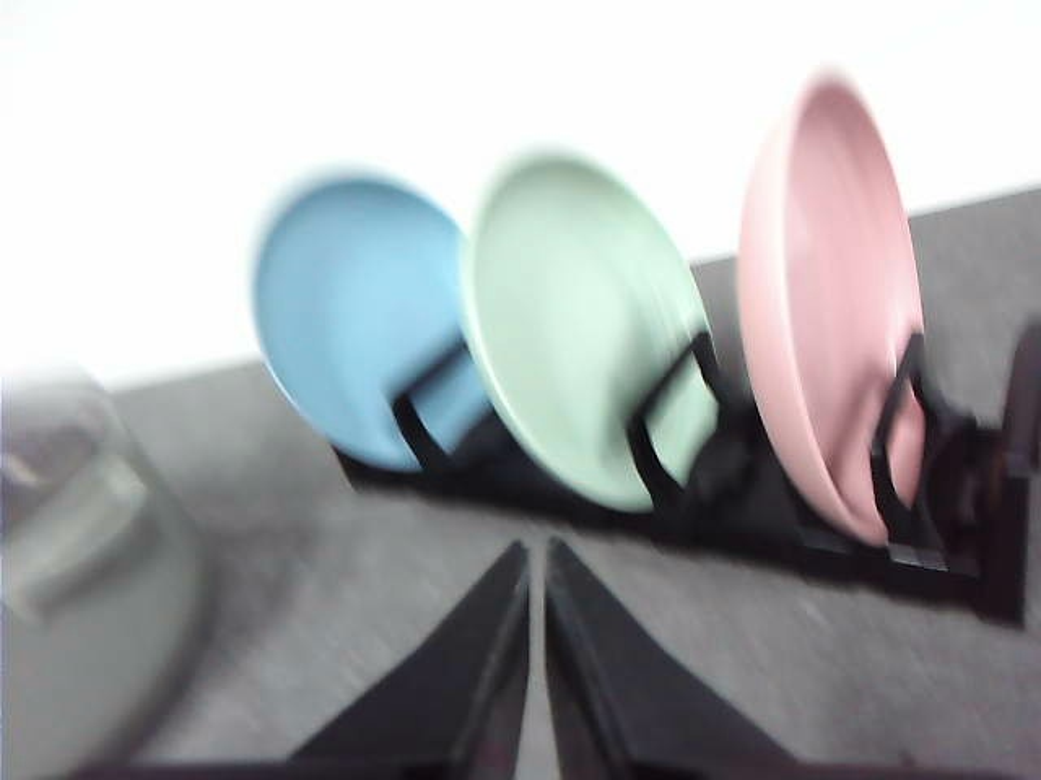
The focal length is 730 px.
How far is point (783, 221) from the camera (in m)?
0.240
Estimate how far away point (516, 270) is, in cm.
39.7
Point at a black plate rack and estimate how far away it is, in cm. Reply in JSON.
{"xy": [955, 551], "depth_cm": 29.8}
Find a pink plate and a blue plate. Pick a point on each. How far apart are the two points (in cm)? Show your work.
Pink plate: at (830, 301), depth ≈ 35.0 cm
Blue plate: at (355, 283), depth ≈ 49.7 cm
Offset across the image ≈ 26.3 cm
Depth offset = 49.7 − 35.0 = 14.7 cm
Straight-line distance = √(offset across the image² + depth offset²) = √(26.3² + 14.7²) = 30.1 cm
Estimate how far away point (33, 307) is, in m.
0.831
